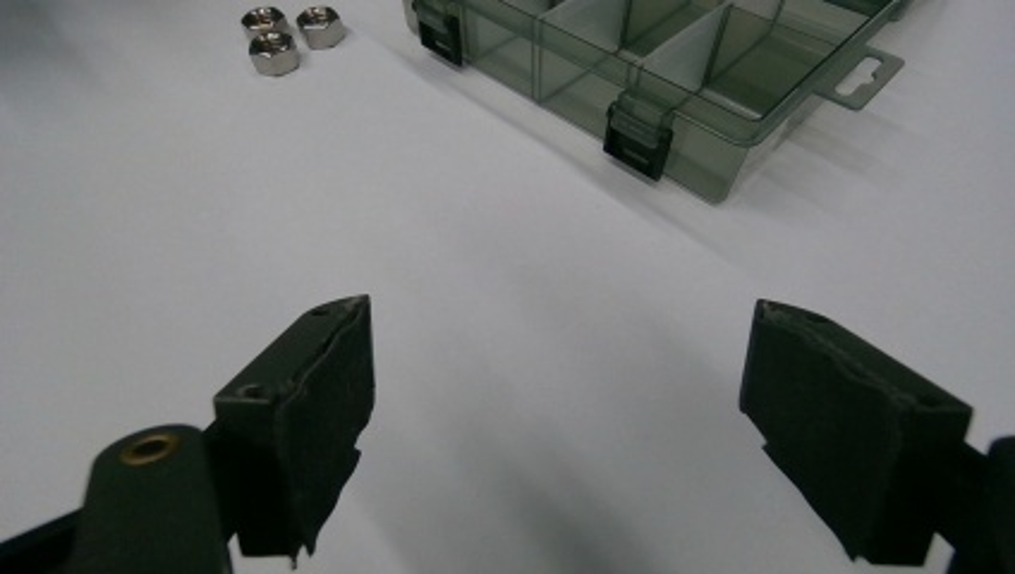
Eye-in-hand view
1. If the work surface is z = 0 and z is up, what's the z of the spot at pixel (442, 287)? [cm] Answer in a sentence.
It's 0.0 centimetres up.
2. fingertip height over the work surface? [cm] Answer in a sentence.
I'd estimate 5.6 centimetres.
